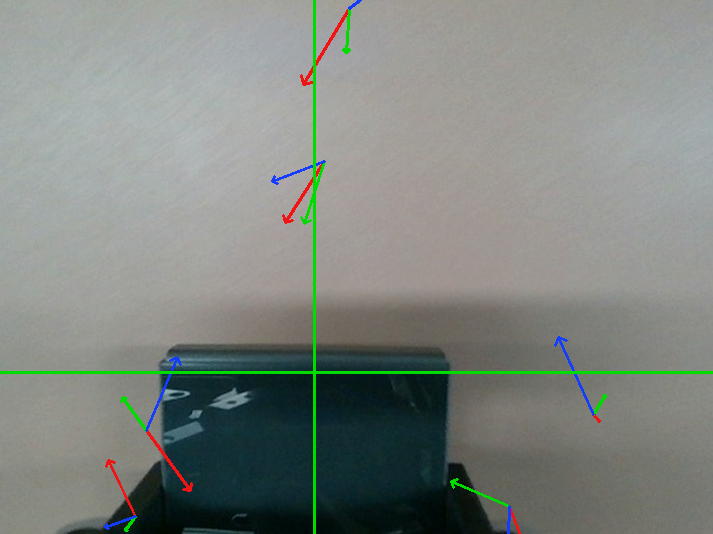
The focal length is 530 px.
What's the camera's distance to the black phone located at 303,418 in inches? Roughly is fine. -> 5 in.
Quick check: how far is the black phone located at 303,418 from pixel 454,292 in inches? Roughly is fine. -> 3 in.
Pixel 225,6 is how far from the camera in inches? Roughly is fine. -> 6 in.
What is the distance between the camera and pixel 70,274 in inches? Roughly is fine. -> 6 in.
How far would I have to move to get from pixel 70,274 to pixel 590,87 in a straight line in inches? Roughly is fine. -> 7 in.
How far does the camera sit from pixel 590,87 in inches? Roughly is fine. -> 7 in.
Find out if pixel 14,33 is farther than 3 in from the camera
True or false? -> True.
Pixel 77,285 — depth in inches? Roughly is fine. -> 6 in.
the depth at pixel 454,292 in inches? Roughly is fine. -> 7 in.
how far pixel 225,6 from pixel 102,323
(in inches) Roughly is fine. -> 4 in.
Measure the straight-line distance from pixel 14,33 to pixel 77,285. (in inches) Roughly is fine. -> 3 in.
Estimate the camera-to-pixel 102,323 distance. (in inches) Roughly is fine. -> 6 in.
